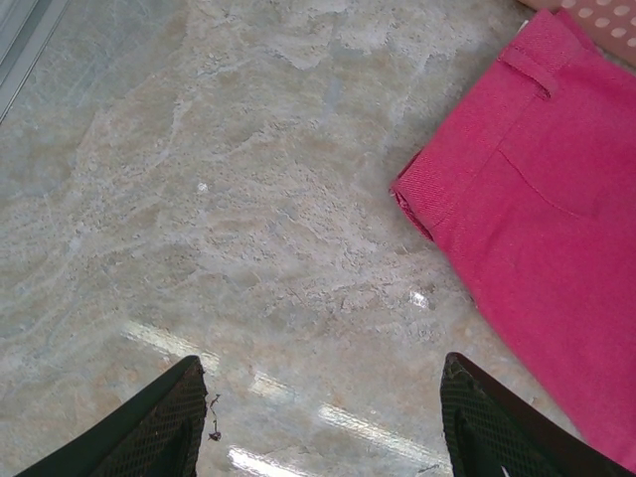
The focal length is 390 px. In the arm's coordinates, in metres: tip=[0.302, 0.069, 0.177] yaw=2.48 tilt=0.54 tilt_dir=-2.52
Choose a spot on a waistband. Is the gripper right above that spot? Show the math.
Waistband: at (542, 65)
Spot straight below the gripper: (280, 303)
Gap right in the image ≈ 0.179 m
Gap up in the image ≈ 0.161 m
Image right, in the arm's axes = (cos(yaw), sin(yaw)) = (cos(2.48), sin(2.48)) = (-0.789, 0.614)
Image up, in the arm's axes = (-sin(yaw), cos(yaw)) = (-0.614, -0.789)
Move = gap right × image right + gap up × image up = 0.179 × (-0.789, 0.614) + 0.161 × (-0.614, -0.789) = (-0.240, -0.017) m
Target = tip + move = (0.302, 0.069) + (-0.240, -0.017) = (0.062, 0.052) m
Length of the move = √((-0.240)² + (-0.017)²) = 0.241 m
Lined up (within 0.02 m)? 0.241 ≥ 0.02, so no
